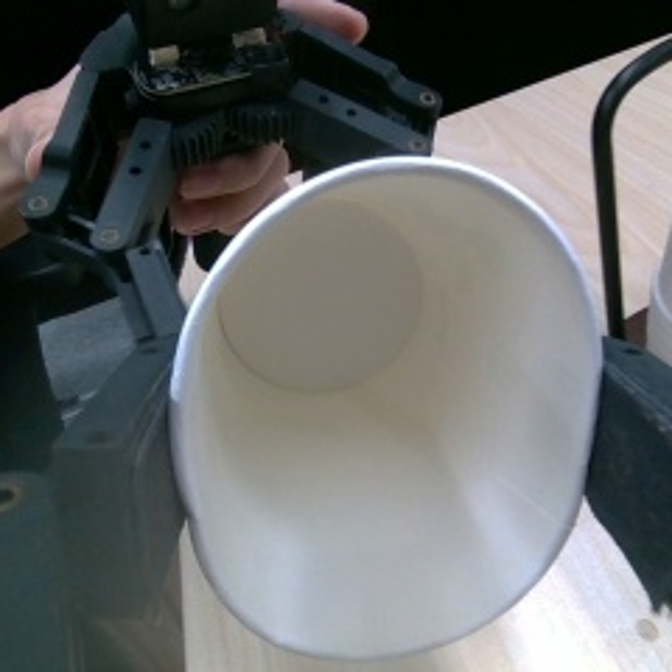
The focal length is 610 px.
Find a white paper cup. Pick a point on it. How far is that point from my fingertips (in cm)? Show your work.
Where the fingertips would meet: pixel (380, 370), depth ~ 11.2 cm
White paper cup: pixel (387, 371), depth ~ 15.2 cm
Ahead = object depth - fingertip depth = 15.2 - 11.2 = 4.0 cm
Right of the fingertips ~ 0.5 cm
Down from the fingertips ~ 0.2 cm
Total distance = sqrt(ahead**2 + right**2 + down**2) = sqrt(4.0**2 + 0.5**2 + 0.2**2) = 4.0 cm
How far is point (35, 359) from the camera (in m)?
0.420
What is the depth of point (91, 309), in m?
1.761
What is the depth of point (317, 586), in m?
0.092
